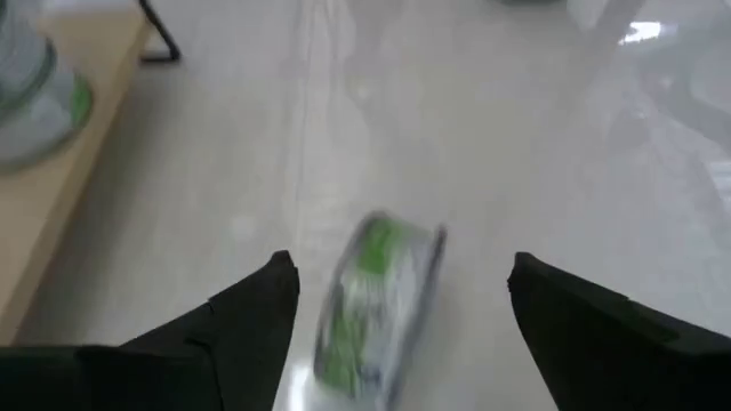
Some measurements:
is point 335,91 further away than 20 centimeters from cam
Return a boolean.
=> True
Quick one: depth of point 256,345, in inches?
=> 3 inches
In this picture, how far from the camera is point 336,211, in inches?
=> 10 inches
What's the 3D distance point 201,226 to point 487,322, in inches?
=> 8 inches
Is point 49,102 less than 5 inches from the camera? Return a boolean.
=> False
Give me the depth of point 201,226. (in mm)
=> 251 millimeters
